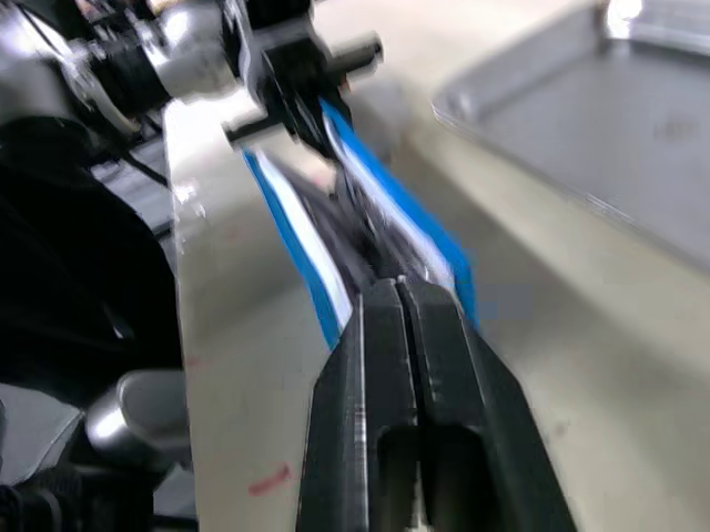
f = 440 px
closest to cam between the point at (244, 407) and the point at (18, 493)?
the point at (244, 407)
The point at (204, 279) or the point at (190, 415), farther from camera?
the point at (204, 279)
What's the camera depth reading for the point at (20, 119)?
0.315 metres
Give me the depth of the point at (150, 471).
0.420 metres
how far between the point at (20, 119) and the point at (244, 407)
0.279 metres
